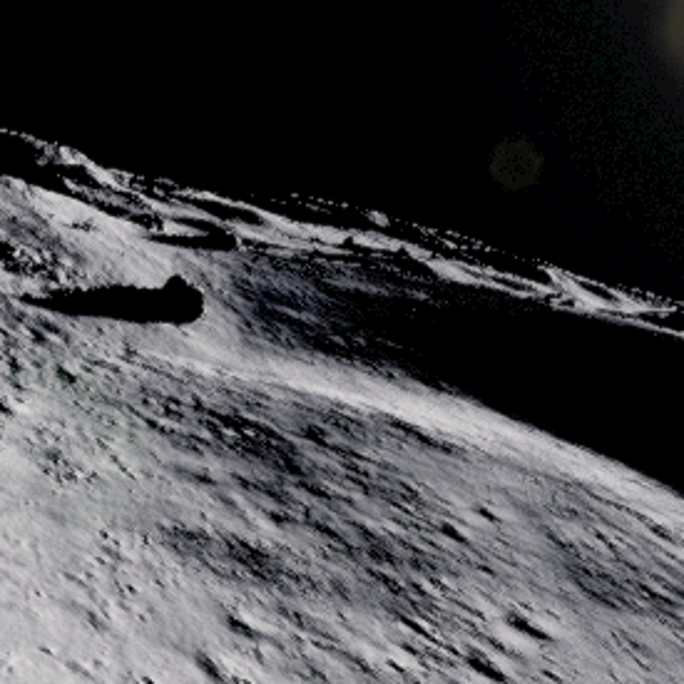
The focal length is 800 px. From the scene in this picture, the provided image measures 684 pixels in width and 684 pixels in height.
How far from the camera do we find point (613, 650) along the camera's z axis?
23.5m

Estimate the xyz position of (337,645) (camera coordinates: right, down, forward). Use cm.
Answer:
(3, 709, 2039)

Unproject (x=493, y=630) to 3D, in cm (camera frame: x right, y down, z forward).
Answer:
(433, 780, 2305)

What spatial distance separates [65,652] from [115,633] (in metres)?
1.44

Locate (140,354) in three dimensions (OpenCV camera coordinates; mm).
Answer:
(-10423, 390, 43958)

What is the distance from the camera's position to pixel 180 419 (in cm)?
3417

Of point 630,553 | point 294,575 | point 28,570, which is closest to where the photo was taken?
point 28,570

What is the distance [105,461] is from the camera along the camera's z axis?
92.0 feet

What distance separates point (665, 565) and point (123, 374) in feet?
81.8

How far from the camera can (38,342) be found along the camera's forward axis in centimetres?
4080

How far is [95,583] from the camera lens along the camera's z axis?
66.6 ft

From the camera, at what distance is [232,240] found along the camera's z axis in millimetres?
79454

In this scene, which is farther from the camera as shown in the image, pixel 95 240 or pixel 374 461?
pixel 95 240

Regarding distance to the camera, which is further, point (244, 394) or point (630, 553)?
point (244, 394)

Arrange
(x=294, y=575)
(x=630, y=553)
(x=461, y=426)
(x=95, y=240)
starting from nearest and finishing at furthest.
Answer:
(x=294, y=575) < (x=630, y=553) < (x=461, y=426) < (x=95, y=240)

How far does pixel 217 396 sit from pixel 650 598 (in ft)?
67.8

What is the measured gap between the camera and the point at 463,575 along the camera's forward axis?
25.9 m

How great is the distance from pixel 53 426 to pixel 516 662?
57.9 feet

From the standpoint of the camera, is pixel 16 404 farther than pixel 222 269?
No

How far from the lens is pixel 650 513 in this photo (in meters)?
36.9

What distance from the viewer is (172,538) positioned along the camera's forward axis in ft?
78.3

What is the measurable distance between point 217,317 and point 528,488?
28.8 m

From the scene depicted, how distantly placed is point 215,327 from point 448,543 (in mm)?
30639
